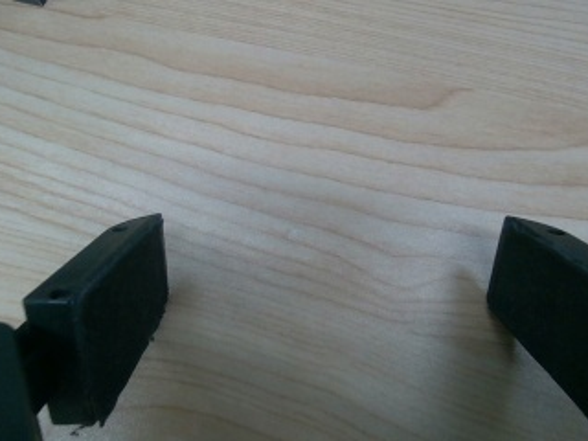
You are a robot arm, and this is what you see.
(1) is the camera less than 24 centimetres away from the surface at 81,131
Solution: Yes
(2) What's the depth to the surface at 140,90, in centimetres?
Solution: I'd say 13.3 centimetres.
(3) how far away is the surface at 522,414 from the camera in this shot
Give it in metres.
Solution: The surface at 522,414 sits about 0.090 metres away.
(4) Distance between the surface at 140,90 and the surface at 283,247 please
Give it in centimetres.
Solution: approx 7.5 centimetres
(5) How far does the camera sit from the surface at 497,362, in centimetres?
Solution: 9.5 centimetres.
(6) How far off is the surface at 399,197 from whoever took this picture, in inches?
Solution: Close to 4.5 inches.
